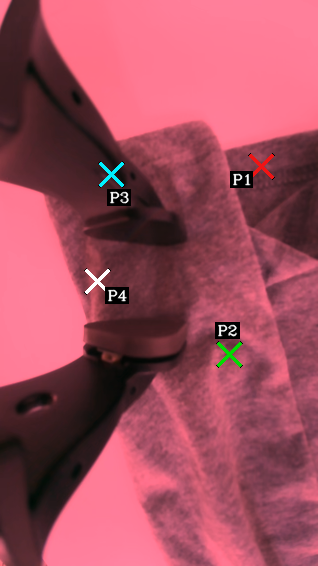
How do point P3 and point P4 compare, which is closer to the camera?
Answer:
point P3
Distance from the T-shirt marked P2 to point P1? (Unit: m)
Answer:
0.080 metres
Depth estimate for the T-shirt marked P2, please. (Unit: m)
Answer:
0.102 metres
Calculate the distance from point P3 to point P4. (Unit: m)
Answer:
0.051 metres
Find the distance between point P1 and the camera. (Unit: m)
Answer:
0.101 metres
